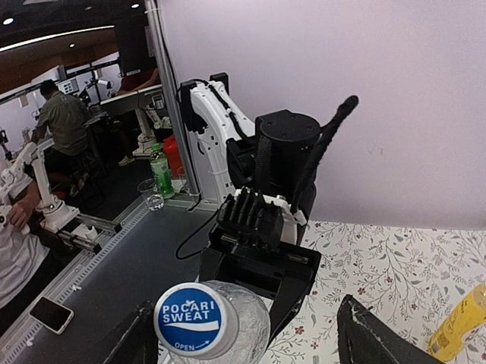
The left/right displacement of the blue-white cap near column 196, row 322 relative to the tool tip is 0.019 m left.
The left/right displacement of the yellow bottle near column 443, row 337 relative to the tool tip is 0.331 m right.
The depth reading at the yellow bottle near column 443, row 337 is 0.287 m.
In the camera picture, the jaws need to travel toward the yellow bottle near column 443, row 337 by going down.
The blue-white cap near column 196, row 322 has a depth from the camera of 0.084 m.
